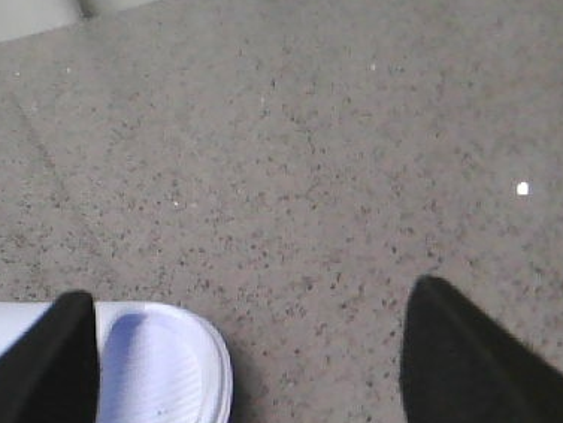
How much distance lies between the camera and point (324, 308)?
0.330 metres

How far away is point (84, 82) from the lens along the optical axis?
55.1cm

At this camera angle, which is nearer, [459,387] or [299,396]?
[459,387]

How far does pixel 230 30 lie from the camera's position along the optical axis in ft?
1.809

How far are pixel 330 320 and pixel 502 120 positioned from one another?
0.150 m

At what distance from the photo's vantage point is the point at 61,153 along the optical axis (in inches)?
19.07

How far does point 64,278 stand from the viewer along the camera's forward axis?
1.281ft

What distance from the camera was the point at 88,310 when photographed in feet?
0.345

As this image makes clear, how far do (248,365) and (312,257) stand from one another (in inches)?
2.47

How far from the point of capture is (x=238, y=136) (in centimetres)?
44.3

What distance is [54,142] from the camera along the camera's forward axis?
1.629 ft

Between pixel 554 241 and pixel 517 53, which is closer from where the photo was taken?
pixel 554 241

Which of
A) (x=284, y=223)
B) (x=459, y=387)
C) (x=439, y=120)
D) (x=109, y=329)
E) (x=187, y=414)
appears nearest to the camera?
(x=459, y=387)

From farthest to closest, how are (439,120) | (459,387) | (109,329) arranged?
(439,120) → (109,329) → (459,387)

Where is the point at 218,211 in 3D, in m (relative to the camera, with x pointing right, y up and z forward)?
(-0.034, 0.000, 0.397)

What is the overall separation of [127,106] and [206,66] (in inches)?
2.53

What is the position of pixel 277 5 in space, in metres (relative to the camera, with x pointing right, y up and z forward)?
(-0.003, 0.161, 0.561)

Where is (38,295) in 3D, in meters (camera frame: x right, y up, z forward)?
(-0.128, -0.044, 0.386)

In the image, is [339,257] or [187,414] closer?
[187,414]

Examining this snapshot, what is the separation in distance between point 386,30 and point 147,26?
0.215 metres

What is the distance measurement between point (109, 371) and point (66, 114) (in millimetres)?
272

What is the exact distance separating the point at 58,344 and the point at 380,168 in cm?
30.6

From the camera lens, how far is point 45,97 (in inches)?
21.60
